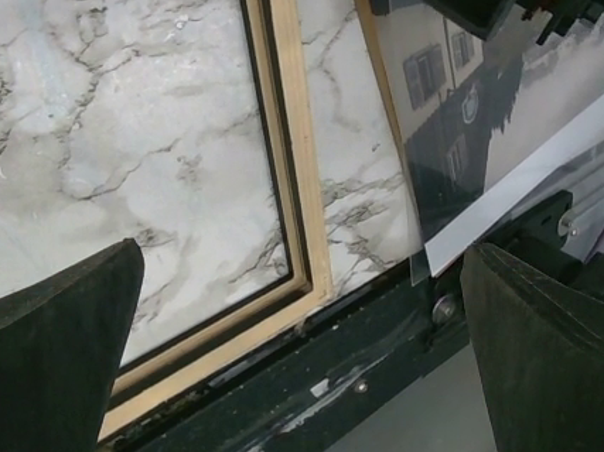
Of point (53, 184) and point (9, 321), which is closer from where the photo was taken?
point (9, 321)

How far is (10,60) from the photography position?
0.724ft

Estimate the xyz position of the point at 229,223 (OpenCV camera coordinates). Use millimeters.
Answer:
(-41, -2, 319)

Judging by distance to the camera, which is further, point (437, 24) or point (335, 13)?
point (437, 24)

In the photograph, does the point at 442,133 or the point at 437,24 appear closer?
the point at 437,24

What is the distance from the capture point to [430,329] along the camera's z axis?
49.2cm

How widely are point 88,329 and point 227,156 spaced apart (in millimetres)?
191

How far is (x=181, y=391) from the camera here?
35.7 cm

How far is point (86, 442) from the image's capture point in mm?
118

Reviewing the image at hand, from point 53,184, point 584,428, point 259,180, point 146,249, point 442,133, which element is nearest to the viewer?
point 584,428

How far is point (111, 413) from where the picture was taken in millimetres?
303

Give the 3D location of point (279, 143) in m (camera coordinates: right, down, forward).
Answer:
(-0.012, -0.046, 0.305)

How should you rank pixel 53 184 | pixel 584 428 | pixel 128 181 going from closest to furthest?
pixel 584 428
pixel 53 184
pixel 128 181

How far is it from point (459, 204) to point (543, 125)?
113 millimetres

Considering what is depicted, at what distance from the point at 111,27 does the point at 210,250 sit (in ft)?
0.436

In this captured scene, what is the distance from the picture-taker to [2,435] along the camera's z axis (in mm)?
88

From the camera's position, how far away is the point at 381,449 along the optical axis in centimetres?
53.2

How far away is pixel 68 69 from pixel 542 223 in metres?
0.448

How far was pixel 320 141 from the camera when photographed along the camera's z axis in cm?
33.2

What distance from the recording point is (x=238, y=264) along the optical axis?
0.335 metres

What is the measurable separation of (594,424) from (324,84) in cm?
26.4

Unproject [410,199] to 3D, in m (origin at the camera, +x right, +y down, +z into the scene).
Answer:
(0.080, -0.020, 0.405)

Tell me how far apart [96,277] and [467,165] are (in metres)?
0.350
